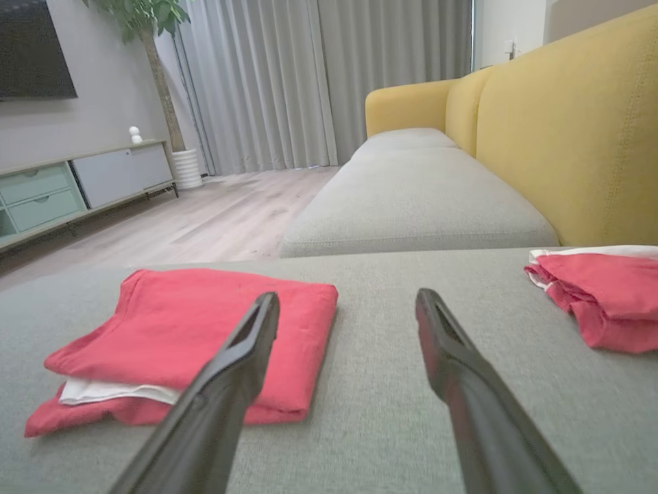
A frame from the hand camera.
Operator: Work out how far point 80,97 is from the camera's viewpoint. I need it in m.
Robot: 2.61m
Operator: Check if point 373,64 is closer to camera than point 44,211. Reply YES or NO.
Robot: NO
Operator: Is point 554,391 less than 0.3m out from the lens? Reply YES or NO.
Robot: YES
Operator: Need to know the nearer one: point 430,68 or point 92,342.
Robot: point 92,342
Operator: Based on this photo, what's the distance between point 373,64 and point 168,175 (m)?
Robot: 2.19m
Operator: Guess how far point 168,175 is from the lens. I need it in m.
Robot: 3.01m
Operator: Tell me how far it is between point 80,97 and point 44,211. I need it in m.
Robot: 1.12m
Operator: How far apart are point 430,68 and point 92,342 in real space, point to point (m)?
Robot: 3.68m
